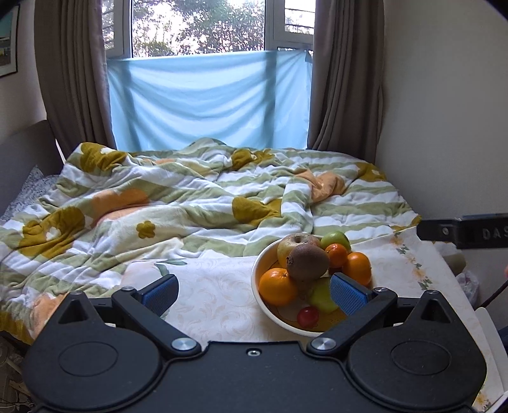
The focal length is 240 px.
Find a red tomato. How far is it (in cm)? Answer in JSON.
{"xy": [307, 317], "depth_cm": 29.3}
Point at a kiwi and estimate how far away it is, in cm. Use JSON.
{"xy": [307, 261], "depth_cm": 30.6}
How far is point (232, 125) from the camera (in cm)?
142.2
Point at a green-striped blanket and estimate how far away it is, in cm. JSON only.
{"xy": [209, 198], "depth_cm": 83.9}
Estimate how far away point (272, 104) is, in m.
1.38
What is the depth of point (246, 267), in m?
0.41
